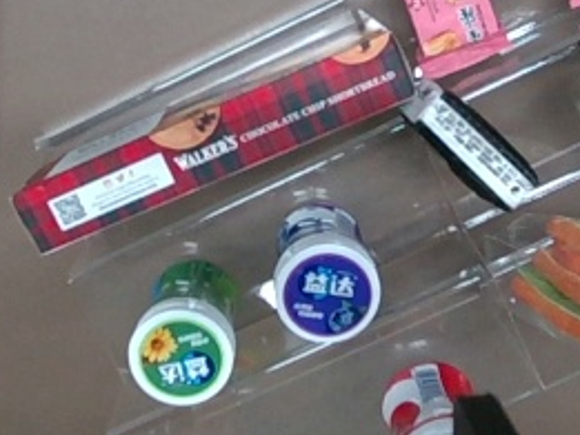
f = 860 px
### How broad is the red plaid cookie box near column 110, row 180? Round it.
I'd say 4cm.

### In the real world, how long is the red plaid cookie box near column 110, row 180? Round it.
Looks like 24cm.

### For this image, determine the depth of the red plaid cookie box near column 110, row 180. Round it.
Close to 49cm.

